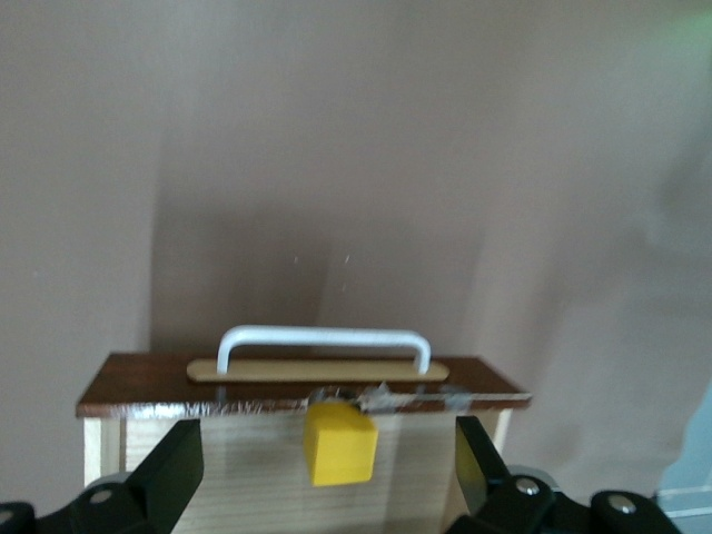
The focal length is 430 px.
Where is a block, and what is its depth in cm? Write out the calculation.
Pixel: (338, 443)
Edge pixels: (303, 443), (376, 443)
Apparent size = 376 - 303 = 73 px
Physical size: about 5.8 cm
Distance = focal length * physical size / apparent size = 430 * 5.8 / 73 = 34.2 cm
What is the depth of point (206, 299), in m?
0.44
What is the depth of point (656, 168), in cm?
54.0
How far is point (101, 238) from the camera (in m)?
0.39
